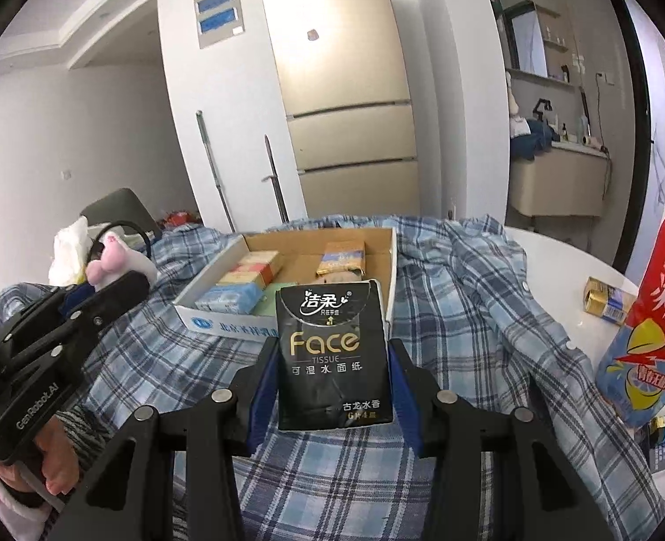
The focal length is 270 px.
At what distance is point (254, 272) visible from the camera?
13.34 inches

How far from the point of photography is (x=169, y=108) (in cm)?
267.3

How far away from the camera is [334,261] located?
0.337 m

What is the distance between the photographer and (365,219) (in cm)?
45.0

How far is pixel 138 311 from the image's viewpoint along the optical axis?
1.123 feet

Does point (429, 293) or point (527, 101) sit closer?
point (429, 293)

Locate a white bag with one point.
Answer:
[73, 249]

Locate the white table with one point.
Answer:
(566, 262)

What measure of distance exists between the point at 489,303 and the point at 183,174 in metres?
3.839

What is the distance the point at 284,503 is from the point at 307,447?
0.159ft

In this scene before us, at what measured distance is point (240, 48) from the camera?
118.7cm

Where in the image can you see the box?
(389, 267)

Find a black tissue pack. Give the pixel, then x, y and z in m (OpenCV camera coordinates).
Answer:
(332,355), at (0.000, 0.034, 0.106)

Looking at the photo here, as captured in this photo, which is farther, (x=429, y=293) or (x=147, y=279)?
(x=429, y=293)

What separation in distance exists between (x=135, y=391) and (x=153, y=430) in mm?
250

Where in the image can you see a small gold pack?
[606,298]

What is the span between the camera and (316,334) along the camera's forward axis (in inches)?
4.33

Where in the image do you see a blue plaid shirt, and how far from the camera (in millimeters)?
(487, 315), 227 millimeters

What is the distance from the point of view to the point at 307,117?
100.0 centimetres

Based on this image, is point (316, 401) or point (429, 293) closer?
point (316, 401)

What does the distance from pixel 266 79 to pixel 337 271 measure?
5.140 feet

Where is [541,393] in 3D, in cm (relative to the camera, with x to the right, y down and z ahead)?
(14.6, 8.5, 13.3)

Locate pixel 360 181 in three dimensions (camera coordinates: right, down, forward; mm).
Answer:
(120, -386, 1131)
